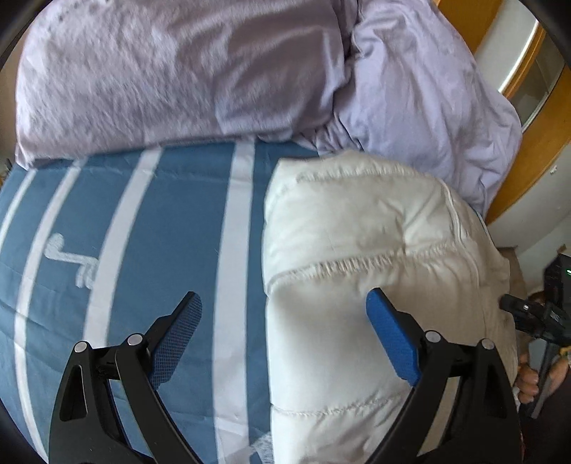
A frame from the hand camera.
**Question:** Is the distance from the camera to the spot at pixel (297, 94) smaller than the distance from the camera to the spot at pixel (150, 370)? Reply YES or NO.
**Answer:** NO

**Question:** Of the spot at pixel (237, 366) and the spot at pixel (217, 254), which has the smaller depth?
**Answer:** the spot at pixel (237, 366)

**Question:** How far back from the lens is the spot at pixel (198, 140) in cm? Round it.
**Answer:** Roughly 27 cm from the viewpoint.

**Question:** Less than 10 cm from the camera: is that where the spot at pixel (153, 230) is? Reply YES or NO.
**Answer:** NO

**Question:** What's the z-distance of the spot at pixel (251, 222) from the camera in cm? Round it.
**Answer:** The depth is 24 cm.

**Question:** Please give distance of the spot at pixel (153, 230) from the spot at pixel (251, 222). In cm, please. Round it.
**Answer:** Straight line: 11 cm.

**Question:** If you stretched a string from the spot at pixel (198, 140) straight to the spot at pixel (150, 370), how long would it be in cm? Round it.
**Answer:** 29 cm or so.

